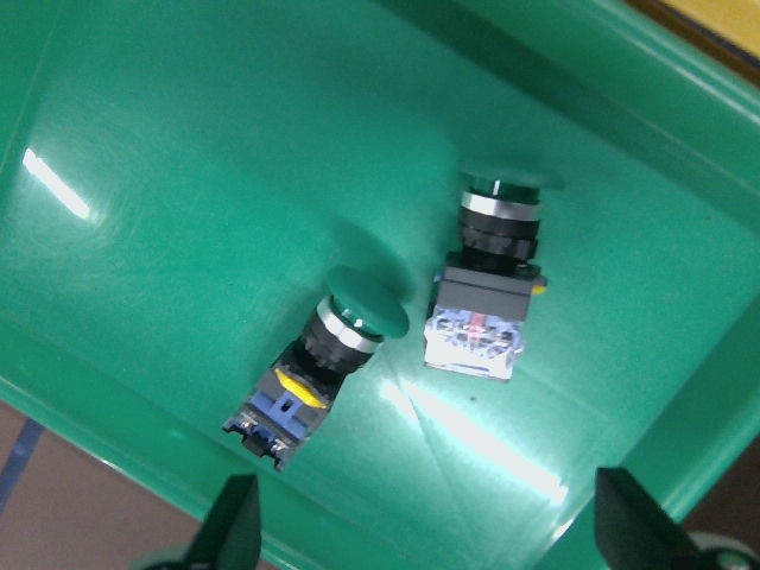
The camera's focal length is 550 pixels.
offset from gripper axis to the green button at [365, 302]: Left: 1.8 centimetres, up: 4.6 centimetres
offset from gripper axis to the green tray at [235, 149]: Left: 7.2 centimetres, up: 10.5 centimetres
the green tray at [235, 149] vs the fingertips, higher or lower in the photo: Higher
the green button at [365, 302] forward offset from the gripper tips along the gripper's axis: 4.9 centimetres
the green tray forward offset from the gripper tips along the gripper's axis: 7.6 centimetres
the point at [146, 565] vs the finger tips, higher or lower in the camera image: Lower
